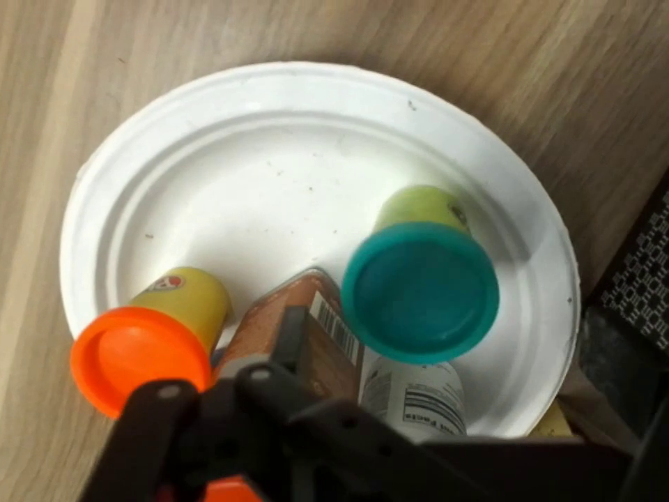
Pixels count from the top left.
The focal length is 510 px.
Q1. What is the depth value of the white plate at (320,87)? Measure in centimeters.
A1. The white plate at (320,87) sits about 17.3 centimeters away.

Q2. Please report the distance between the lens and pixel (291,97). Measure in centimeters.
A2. Close to 17.6 centimeters.

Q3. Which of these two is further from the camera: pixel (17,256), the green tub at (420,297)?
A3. Probably pixel (17,256).

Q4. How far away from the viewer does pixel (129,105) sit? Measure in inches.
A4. 8.2 inches, roughly.

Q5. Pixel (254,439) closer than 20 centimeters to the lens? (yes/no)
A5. Yes

